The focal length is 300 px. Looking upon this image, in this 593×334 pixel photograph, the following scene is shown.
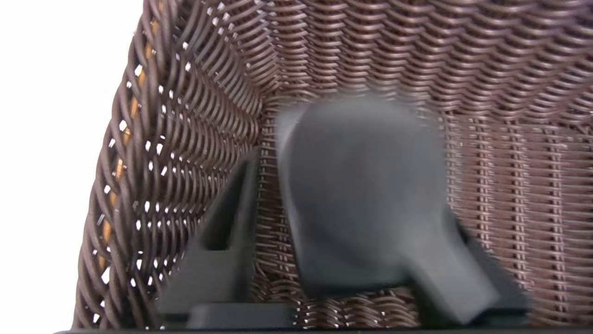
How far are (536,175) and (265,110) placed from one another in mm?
190

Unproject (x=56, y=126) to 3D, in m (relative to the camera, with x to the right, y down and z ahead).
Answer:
(-0.189, -0.033, 0.232)

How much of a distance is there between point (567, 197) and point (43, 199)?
369 millimetres

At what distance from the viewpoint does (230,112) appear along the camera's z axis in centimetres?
17.9

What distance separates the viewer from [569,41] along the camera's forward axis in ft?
0.460

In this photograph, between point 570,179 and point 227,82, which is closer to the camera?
point 227,82

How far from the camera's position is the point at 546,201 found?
19.6cm

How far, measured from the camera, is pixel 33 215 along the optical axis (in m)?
0.218

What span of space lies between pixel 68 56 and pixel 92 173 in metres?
0.105

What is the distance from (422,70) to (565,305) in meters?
0.170

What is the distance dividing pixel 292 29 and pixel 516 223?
0.188 metres

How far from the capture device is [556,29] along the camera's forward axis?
135 millimetres

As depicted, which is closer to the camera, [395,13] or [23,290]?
[395,13]

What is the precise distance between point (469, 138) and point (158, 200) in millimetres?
197

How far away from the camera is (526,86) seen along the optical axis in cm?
17.1

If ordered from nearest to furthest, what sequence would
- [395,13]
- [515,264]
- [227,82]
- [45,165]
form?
[395,13] < [227,82] < [515,264] < [45,165]

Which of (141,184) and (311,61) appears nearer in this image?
(141,184)

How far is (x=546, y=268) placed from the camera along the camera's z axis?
0.616ft

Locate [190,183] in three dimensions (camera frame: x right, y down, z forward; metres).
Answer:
(-0.052, 0.007, 0.148)

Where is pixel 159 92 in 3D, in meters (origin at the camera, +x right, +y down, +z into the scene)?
(-0.055, -0.031, 0.120)

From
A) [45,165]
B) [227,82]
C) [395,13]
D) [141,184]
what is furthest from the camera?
[45,165]

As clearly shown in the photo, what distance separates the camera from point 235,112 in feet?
0.605

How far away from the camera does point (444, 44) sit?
153mm
